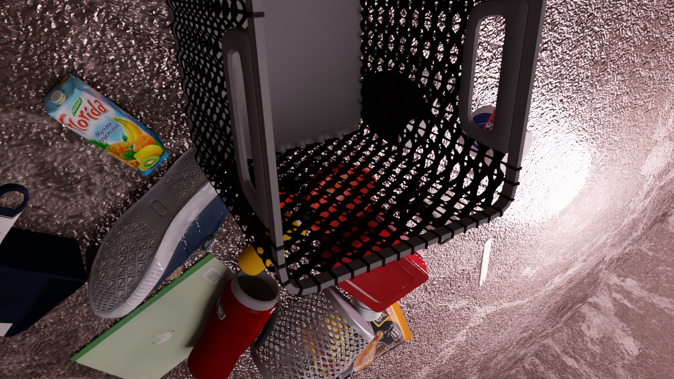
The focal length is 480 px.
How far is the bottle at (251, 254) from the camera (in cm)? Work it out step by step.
Edge pixels: (242, 271), (299, 219)
Physical size across the view ≈ 11.4 cm
Size in pixels = sqrt((299 - 242)^2 + (271 - 219)^2) = 77 px
Distance = focal length * physical size / size in pixels = 480 * 11.4 / 77 = 71.1 cm
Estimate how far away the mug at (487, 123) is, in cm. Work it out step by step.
Edge pixels: (471, 113), (527, 152)
Physical size across the view ≈ 12.2 cm
Size in pixels = sqrt((527 - 471)^2 + (152 - 113)^2) = 68 px
Distance = focal length * physical size / size in pixels = 480 * 12.2 / 68 = 86.1 cm
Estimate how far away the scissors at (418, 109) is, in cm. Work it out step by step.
Edge pixels: (412, 57), (412, 153)
Physical size across the view ≈ 14.8 cm
Size in pixels = 153 - 57 = 96 px
Distance = focal length * physical size / size in pixels = 480 * 14.8 / 96 = 74.0 cm
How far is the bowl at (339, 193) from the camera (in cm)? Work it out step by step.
Edge pixels: (303, 197), (373, 197)
Physical size across the view ≈ 10.8 cm
Size in pixels = 373 - 303 = 70 px
Distance = focal length * physical size / size in pixels = 480 * 10.8 / 70 = 74.1 cm
